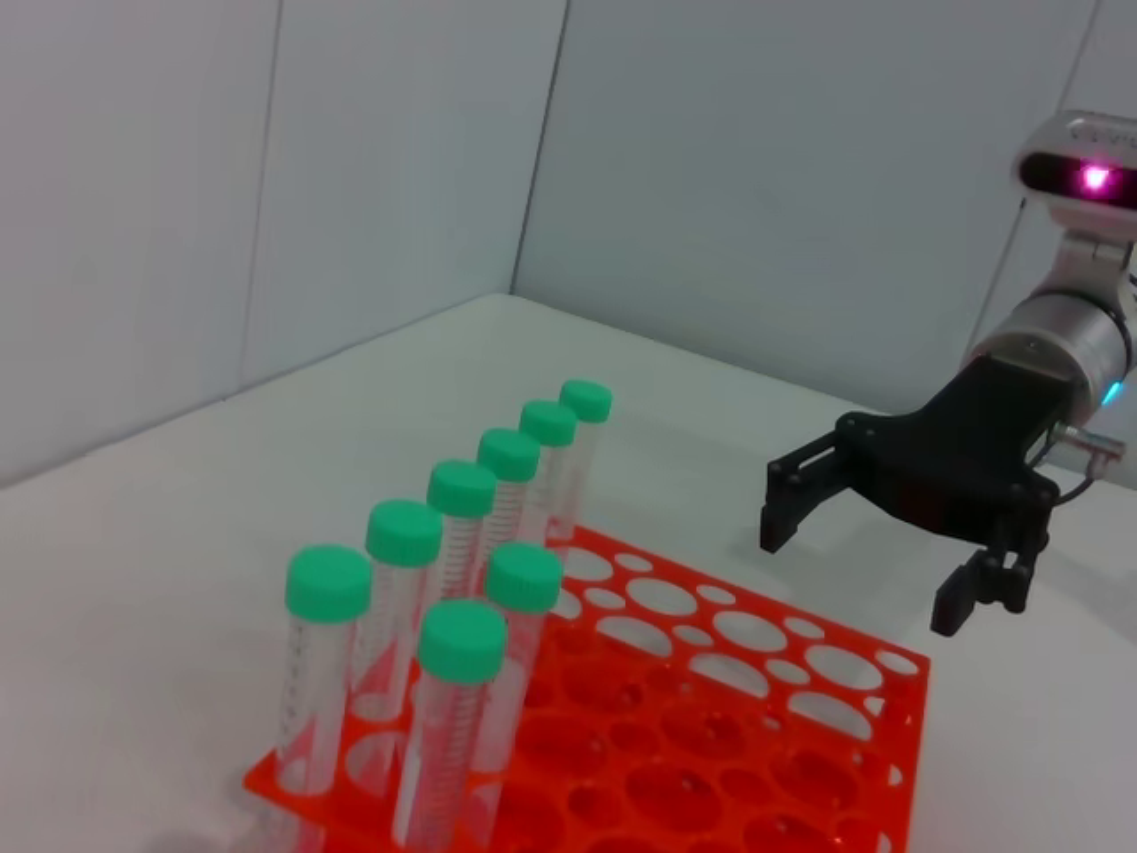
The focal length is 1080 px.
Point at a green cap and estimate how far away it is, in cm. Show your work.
Position in the image: (464, 631)
Edge pixels: (420, 635), (506, 648)
Apparent span = √((506 − 420)² + (648 − 635)²) = 87 px
Physical span ≈ 2.1 cm
Depth = focal length × physical span ÷ apparent span = 1080 × 2.1 ÷ 87 = 26.1 cm
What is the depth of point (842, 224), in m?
0.861
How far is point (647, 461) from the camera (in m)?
0.680
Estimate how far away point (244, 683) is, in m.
0.401
